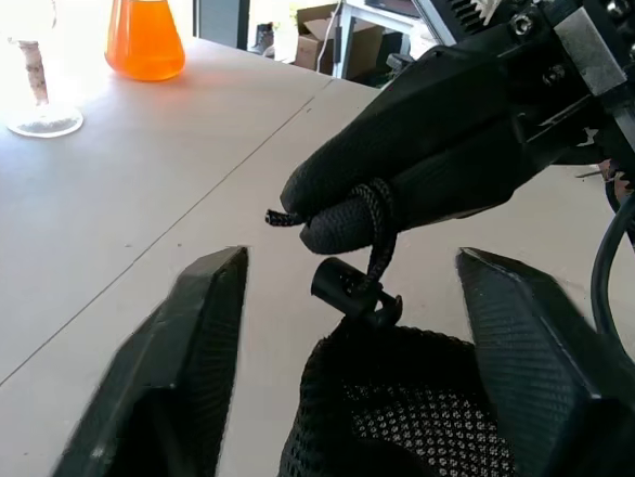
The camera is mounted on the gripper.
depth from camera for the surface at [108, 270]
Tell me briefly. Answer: Approximately 282 mm.
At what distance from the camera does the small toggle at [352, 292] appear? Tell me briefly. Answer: Estimated at 124 mm.
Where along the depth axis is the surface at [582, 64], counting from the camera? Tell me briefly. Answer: About 101 mm.
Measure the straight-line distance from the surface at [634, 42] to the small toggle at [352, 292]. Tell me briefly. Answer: Looks like 89 mm.
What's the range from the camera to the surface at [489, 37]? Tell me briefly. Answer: 106 mm, roughly.
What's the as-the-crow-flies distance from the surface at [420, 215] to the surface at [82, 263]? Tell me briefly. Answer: Around 257 mm.
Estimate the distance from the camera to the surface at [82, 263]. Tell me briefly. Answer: I'd say 282 mm.
